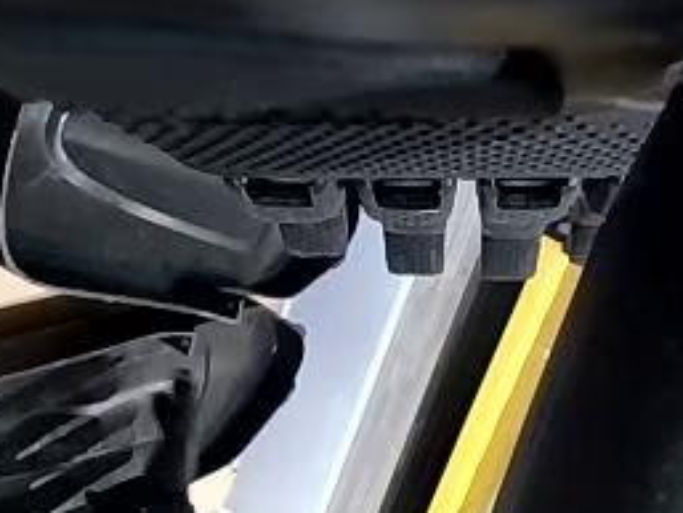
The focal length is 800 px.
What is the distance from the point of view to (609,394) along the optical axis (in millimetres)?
63

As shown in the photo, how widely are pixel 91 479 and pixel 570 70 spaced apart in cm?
47.3

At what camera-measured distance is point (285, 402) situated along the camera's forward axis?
648 millimetres

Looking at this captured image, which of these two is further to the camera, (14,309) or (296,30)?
(14,309)

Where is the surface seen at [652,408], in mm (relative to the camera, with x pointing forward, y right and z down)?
(59, 24, 12)

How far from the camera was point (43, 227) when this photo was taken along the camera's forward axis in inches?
15.73

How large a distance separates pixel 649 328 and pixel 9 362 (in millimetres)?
428

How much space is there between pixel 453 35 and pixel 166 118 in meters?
0.037

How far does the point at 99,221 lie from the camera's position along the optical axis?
41.3cm

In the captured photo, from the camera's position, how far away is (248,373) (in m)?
0.562

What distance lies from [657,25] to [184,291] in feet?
1.433

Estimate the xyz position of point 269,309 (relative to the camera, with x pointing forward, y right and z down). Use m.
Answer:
(0.563, -0.047, 0.037)

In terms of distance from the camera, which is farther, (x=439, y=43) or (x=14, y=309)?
(x=14, y=309)

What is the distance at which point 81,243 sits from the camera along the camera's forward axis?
415 mm

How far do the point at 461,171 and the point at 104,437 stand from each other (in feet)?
1.365

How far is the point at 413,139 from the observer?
9.4cm

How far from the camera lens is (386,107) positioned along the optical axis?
0.229 ft

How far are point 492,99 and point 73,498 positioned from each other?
1.544 ft

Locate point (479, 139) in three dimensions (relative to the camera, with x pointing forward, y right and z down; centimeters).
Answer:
(9.2, 1.6, -1.3)

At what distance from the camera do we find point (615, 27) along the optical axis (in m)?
0.056
